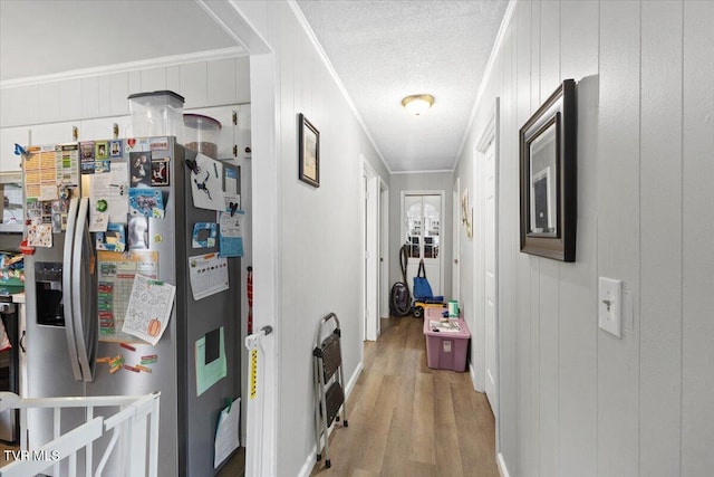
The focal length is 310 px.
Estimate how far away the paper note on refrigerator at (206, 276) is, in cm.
173.9
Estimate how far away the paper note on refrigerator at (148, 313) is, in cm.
151.5
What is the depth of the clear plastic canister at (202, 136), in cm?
199.7
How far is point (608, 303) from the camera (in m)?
0.725
